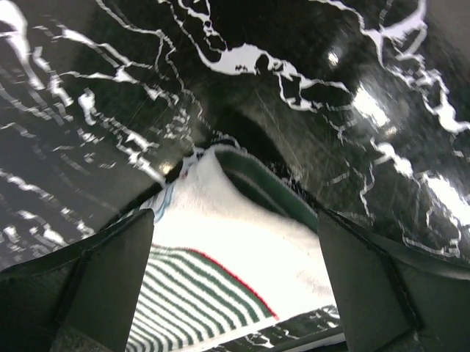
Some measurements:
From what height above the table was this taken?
15.9 cm.
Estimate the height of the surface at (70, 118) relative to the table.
0.0 cm.
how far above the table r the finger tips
4.9 cm.
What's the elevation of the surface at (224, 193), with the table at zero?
3.1 cm.
